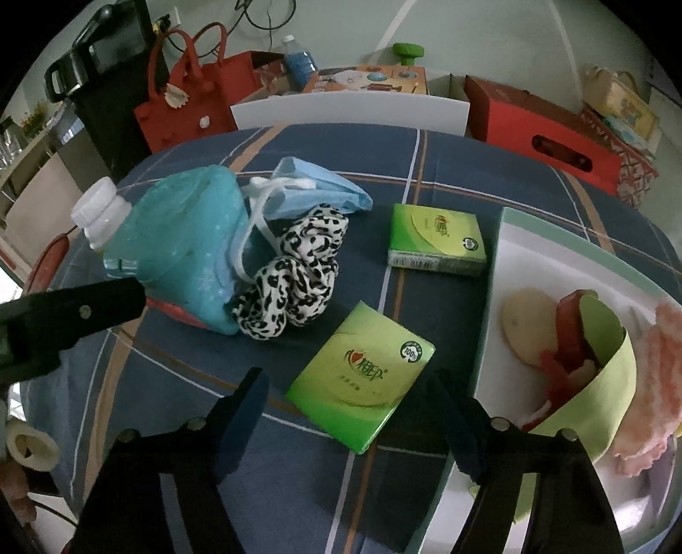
If I'm looking through this camera, how far away is the leopard-print scrunchie located at 294,284, in cm?
Answer: 12.3 centimeters.
Are the camera and the green tissue pack located at 362,377 less than 30 centimeters apart?
Answer: Yes.
depth from camera for the blue face mask located at 316,188
In cm, please.
Answer: 15.6 centimeters.
Estimate the distance from the camera to the surface at 195,392. In cm, please.
Answer: 14.1 centimeters.
From where the camera sits, does the surface at 148,177 lie nearer than the surface at 122,341?
Answer: No.
quick q: the surface at 220,262 under 31 centimeters from the cam?
Answer: Yes.
